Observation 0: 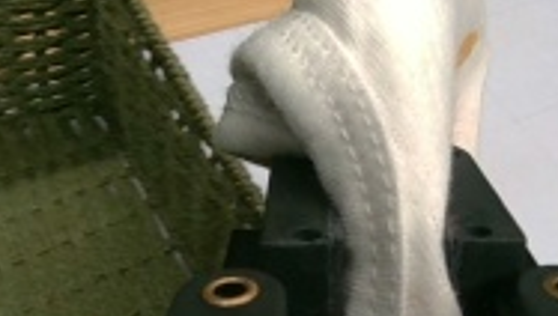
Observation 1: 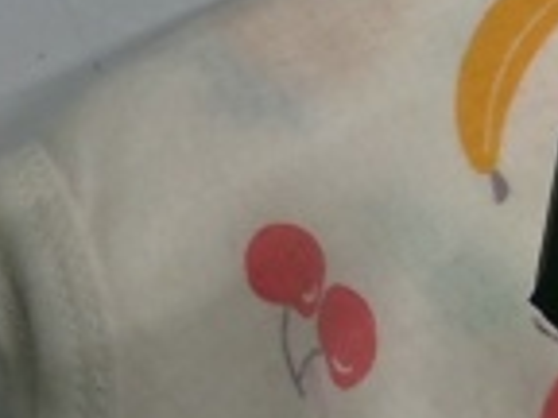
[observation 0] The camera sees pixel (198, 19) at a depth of 19.3in.
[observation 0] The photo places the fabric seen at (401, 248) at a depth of 3.4in.
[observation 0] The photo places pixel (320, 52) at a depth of 3.7in.
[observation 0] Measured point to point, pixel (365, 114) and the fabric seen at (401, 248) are 0.8in apart.
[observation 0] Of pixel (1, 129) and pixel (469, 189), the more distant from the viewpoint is pixel (1, 129).
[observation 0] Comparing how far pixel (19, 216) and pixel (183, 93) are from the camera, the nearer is pixel (183, 93).
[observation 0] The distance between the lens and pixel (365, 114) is 3.6in.
